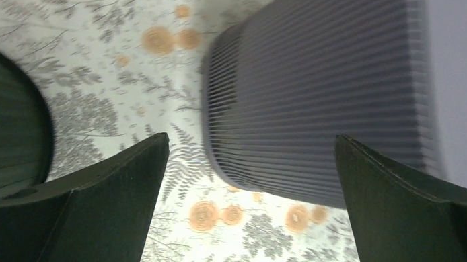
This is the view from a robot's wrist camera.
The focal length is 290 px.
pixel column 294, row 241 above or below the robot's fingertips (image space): below
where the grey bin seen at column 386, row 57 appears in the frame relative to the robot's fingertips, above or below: above
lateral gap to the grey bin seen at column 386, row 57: 2.8 in right
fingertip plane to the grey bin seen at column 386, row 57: 1.4 in
